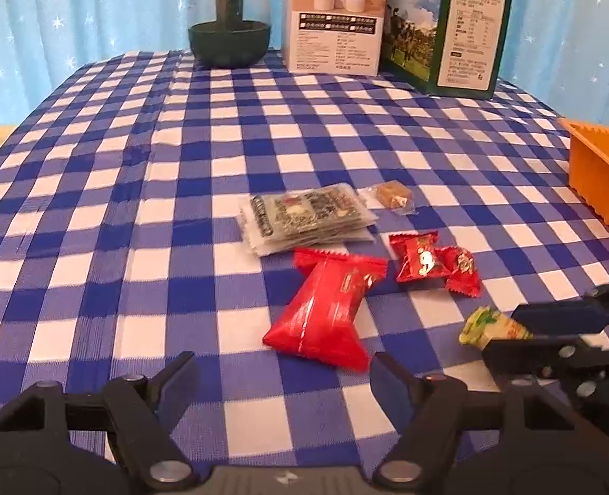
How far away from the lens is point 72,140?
34.2cm

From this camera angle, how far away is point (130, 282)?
0.216 meters

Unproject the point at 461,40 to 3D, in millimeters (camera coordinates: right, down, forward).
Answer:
(213, -279, 447)

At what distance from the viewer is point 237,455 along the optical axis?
149 mm

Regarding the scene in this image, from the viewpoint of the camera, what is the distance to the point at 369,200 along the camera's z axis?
0.297 metres

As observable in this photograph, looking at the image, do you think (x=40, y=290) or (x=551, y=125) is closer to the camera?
(x=40, y=290)

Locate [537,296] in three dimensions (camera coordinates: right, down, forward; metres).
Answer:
(0.159, 0.032, 0.233)

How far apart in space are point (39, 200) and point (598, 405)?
37.5cm

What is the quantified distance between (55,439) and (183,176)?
0.269 meters

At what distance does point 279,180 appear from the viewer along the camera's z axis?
307 millimetres

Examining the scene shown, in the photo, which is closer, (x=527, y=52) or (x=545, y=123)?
(x=545, y=123)

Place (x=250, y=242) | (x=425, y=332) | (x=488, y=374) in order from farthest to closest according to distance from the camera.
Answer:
(x=250, y=242)
(x=425, y=332)
(x=488, y=374)

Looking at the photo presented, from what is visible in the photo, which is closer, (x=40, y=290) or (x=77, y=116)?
(x=40, y=290)

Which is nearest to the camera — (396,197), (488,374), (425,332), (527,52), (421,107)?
(488,374)

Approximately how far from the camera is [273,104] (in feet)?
1.376

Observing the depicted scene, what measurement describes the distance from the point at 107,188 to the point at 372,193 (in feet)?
0.692

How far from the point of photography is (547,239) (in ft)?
0.924

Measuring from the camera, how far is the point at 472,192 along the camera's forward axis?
32.1 centimetres

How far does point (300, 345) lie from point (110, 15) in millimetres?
915

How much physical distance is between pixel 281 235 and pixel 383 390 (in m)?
0.132

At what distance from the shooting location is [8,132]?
77.0 cm

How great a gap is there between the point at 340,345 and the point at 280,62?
0.510m

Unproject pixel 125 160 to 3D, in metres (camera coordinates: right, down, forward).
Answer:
(-0.156, -0.078, 0.315)
